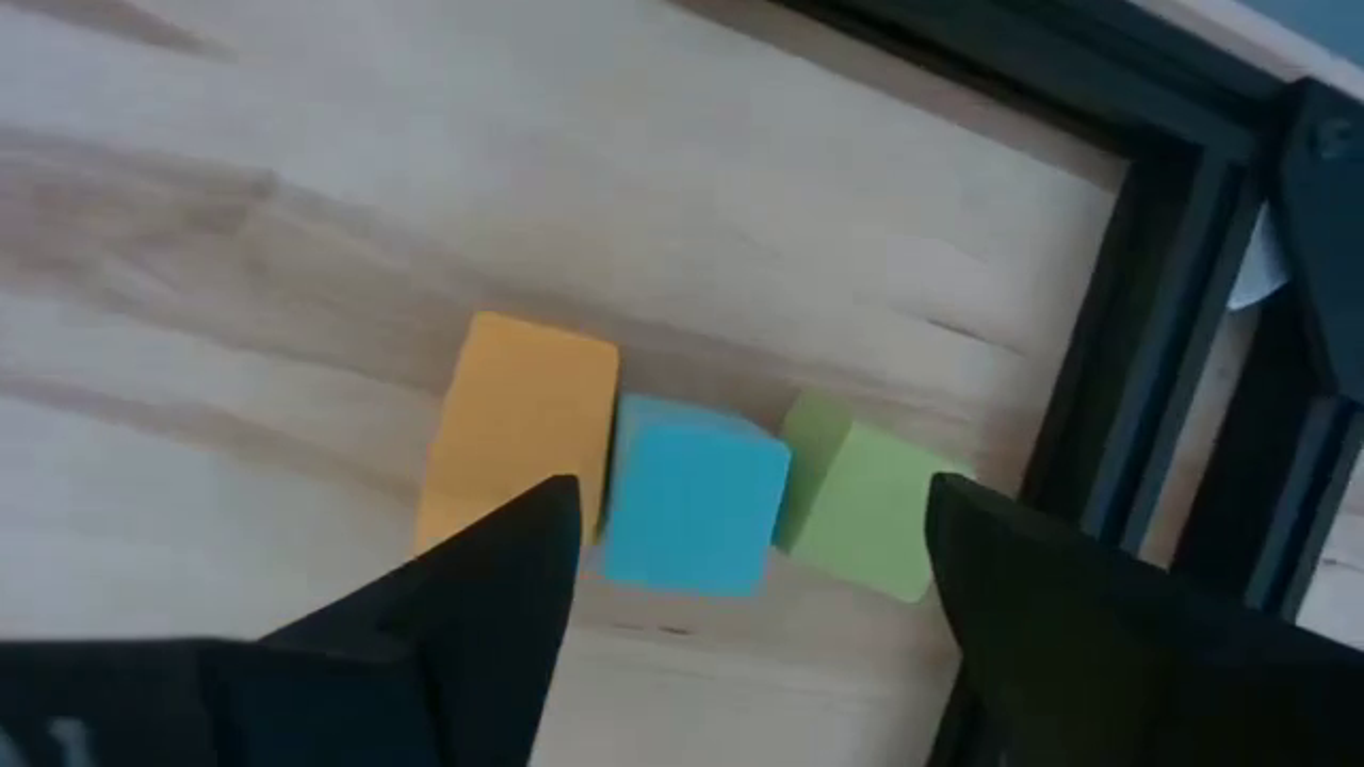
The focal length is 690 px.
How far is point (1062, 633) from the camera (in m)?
0.072
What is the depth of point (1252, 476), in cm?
16.2
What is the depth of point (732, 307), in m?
0.145
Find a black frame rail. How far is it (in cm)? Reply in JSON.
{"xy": [1162, 365], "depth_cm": 15.1}
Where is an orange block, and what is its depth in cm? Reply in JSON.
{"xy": [512, 427], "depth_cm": 12.1}
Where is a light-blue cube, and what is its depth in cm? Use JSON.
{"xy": [687, 495], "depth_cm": 11.8}
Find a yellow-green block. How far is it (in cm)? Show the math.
Pixel: (866, 508)
Endpoints: (831, 576), (882, 429)
Apparent size = sqrt((882 - 831)**2 + (576 - 429)**2) = 156 px
True size ~ 2.9 cm
Distance = focal length * true size / apparent size = 690 * 2.9 / 156 = 12.8 cm
